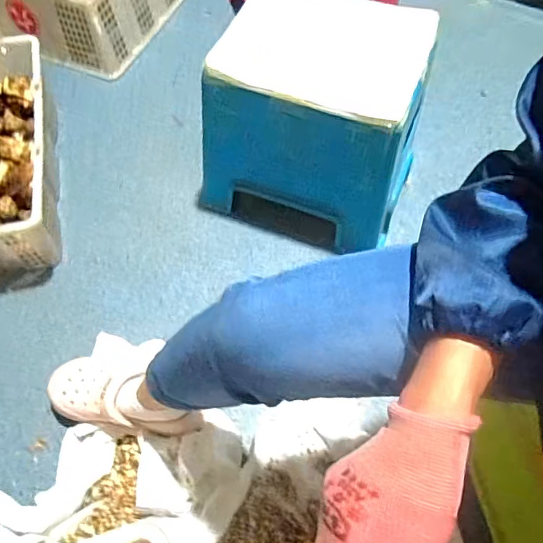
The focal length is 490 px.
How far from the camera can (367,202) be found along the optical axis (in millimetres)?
830

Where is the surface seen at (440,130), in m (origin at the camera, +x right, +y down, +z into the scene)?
(0.352, -0.291, 1.072)

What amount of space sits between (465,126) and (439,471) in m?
0.953

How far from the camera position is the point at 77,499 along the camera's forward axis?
69.0 centimetres

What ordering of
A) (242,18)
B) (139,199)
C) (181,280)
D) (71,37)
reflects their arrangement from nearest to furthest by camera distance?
(242,18) → (181,280) → (139,199) → (71,37)

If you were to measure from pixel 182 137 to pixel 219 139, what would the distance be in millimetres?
266

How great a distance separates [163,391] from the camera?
56.4 cm

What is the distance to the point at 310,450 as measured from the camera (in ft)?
2.465

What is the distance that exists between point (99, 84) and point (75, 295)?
0.529 meters

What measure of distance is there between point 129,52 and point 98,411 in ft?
2.707

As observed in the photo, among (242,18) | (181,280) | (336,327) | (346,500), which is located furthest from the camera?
(181,280)

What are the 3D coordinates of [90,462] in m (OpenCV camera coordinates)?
(-0.276, 0.292, 0.718)

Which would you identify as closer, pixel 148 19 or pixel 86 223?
pixel 86 223

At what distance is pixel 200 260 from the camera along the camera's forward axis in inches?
36.44

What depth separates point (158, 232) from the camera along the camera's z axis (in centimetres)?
95.6

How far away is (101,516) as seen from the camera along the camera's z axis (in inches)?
26.86

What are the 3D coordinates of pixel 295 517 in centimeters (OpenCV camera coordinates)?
(3.6, 36.9, 71.0)

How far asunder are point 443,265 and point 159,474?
1.837 ft

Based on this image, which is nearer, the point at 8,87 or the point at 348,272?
the point at 348,272

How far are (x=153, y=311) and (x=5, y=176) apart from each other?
36.0cm

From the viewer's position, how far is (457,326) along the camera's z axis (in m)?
0.321

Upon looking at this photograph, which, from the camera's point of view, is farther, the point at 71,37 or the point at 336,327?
the point at 71,37

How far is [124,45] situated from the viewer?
44.37 inches
